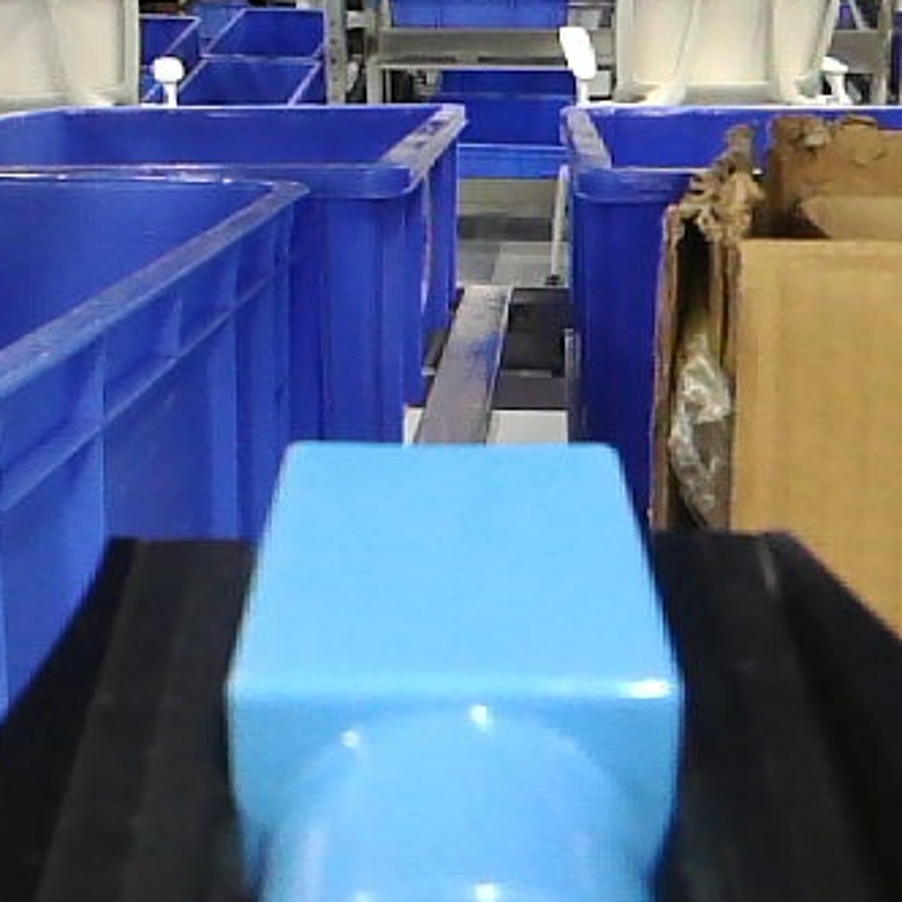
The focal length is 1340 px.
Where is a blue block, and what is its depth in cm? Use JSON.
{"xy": [457, 699], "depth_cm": 8.6}
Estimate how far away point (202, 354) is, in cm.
46.3
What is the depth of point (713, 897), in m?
0.08
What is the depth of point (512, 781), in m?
0.08
